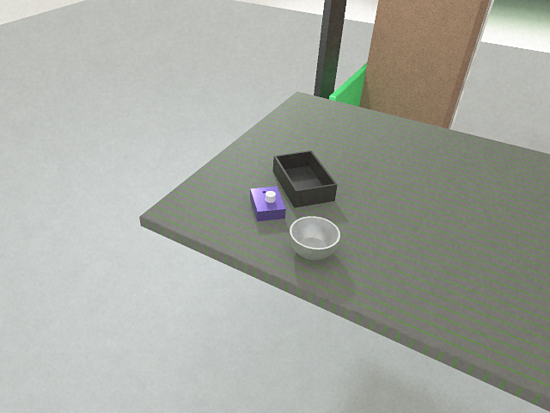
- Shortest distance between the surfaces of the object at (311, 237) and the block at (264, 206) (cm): 6 cm
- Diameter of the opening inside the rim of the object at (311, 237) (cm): 9 cm
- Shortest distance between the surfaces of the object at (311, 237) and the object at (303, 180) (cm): 9 cm
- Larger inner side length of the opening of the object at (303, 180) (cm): 14 cm
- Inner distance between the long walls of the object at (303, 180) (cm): 9 cm
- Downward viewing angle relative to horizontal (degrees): 38°
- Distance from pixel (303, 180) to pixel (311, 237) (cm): 21 cm
